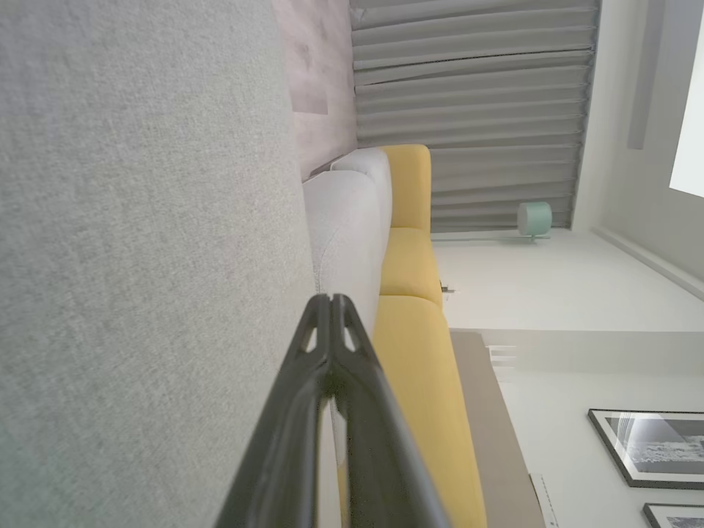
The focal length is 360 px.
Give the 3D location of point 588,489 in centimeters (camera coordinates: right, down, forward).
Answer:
(90.9, 86.7, 135.5)

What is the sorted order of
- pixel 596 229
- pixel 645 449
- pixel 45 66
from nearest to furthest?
pixel 45 66 → pixel 645 449 → pixel 596 229

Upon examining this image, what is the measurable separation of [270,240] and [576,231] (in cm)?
397.8

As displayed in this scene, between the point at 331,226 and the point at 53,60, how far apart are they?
26.52 inches

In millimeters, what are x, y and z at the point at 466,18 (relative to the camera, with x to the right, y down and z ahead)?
(958, -2060, 3097)

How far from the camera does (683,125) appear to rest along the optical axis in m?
2.450

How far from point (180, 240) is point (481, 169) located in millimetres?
3723

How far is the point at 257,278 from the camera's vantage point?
0.797 feet

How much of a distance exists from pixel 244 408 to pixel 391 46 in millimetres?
3646

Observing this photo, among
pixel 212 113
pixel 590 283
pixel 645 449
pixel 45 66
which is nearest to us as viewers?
pixel 45 66

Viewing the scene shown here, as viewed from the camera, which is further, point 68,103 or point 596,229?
point 596,229

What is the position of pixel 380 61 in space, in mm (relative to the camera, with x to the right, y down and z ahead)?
(247, -1816, 3289)

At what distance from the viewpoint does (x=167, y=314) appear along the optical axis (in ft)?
0.506

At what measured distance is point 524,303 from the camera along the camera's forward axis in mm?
2264

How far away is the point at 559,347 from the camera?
198.4 cm

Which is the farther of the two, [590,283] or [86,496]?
[590,283]

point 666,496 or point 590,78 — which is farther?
point 590,78

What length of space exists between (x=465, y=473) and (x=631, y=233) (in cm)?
308.2

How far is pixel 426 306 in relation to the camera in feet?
5.507

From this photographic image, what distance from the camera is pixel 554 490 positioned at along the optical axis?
1362 mm

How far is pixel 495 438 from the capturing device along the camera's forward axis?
131.9cm

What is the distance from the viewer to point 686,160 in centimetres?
249.7

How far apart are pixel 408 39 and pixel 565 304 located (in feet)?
8.345
